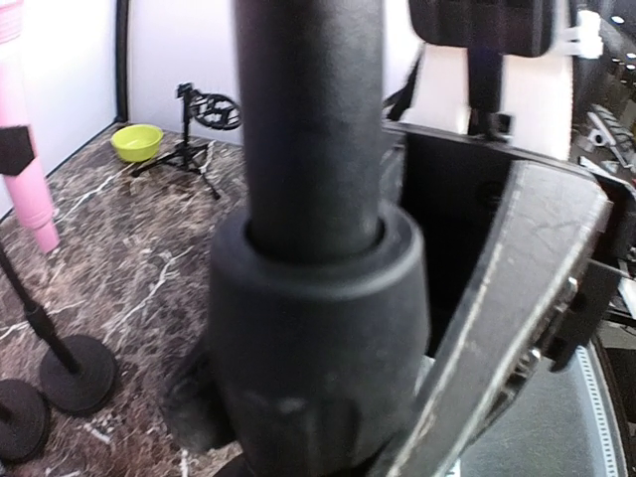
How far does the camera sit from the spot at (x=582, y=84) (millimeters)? 101 millimeters
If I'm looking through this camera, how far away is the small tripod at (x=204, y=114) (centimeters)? 54.4 centimeters
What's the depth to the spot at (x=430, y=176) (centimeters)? 8.5 centimeters
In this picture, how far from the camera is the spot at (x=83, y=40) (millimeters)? 571 millimeters
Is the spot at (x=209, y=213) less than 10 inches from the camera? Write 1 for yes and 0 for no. 0
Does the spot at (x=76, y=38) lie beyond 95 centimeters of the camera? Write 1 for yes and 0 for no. 0
